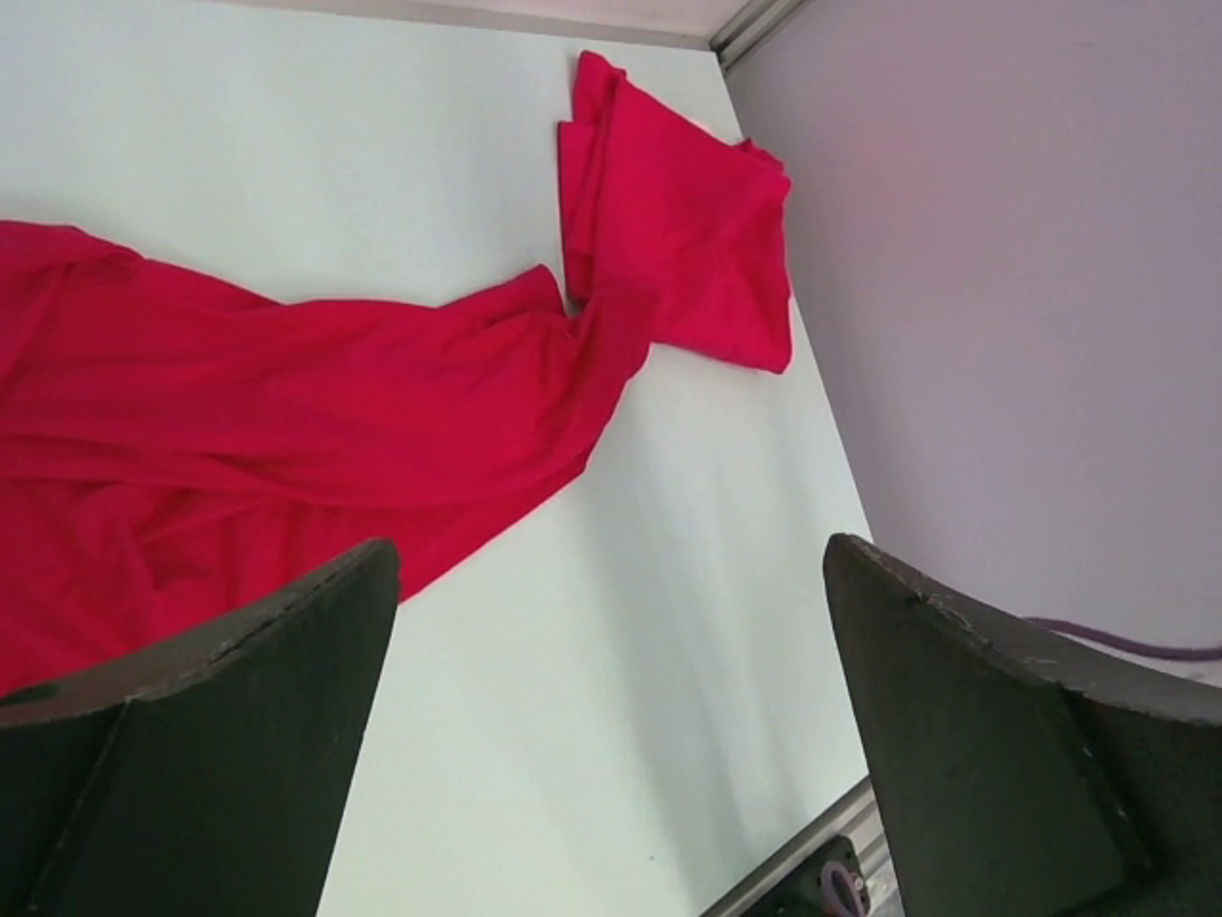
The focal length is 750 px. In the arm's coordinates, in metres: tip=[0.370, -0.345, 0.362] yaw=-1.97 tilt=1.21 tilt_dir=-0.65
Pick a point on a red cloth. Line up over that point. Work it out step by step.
Red cloth: pixel (205, 438)
Going straight down, the gripper lands at: (282, 624)
Offset right in the picture ~ -0.054 m
Offset up in the picture ~ 0.098 m
Picture right, in the arm's axes = (cos(yaw), sin(yaw)) = (cos(-1.97), sin(-1.97)) = (-0.389, -0.921)
Picture up, in the arm's axes = (-sin(yaw), cos(yaw)) = (0.921, -0.389)
Move = offset right * picture right + offset up * picture up = -0.054 * (-0.389, -0.921) + 0.098 * (0.921, -0.389) = (0.111, 0.012) m
New position = tip + move = (0.370, -0.345) + (0.111, 0.012) = (0.481, -0.333) m
Length of the move = sqrt(0.111**2 + 0.012**2) = 0.112 m
Already lined up (within 0.02 m)? 0.112 >= 0.02, so no
